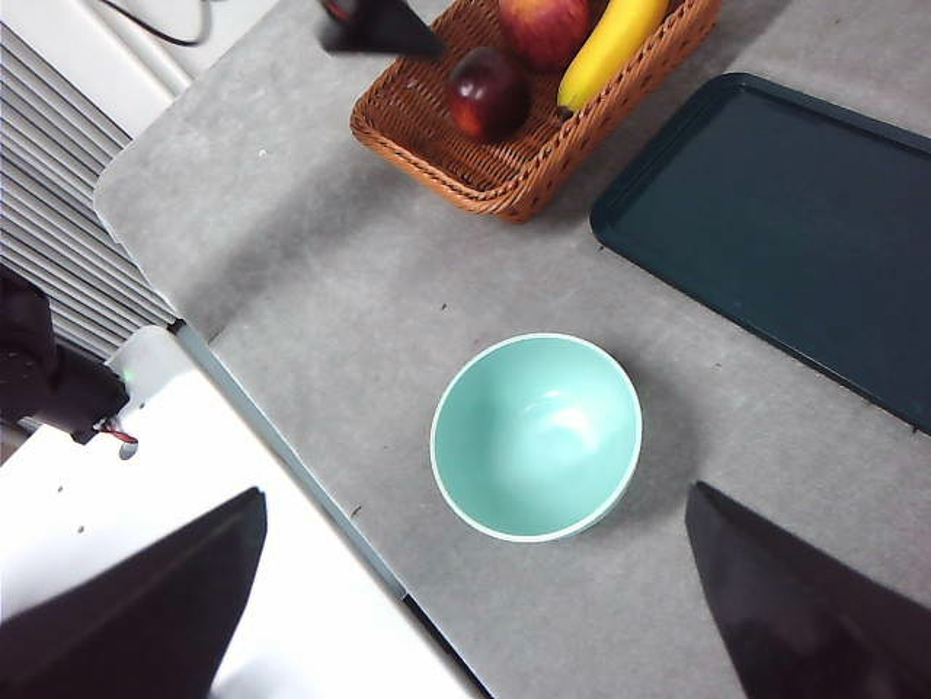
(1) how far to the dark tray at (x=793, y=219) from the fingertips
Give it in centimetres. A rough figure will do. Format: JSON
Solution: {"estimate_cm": 37}
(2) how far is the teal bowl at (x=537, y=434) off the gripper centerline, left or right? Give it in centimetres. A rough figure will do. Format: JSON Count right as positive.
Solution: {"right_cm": 4}
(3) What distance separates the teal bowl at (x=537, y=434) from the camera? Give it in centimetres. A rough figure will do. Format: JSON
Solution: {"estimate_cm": 41}
